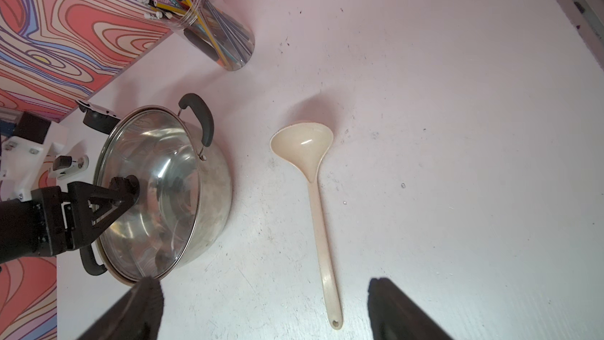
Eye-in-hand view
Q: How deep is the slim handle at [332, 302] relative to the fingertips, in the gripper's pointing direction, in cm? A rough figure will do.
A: approximately 16 cm
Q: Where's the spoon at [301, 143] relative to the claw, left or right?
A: right
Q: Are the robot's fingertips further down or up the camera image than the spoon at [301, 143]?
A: down
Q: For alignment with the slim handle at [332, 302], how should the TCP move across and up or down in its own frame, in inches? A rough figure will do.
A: right: 3 in, down: 9 in
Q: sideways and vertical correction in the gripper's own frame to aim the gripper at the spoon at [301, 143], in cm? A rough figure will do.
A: right: 5 cm, down: 7 cm
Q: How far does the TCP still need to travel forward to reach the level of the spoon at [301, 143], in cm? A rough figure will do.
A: approximately 28 cm
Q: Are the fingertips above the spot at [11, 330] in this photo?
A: yes
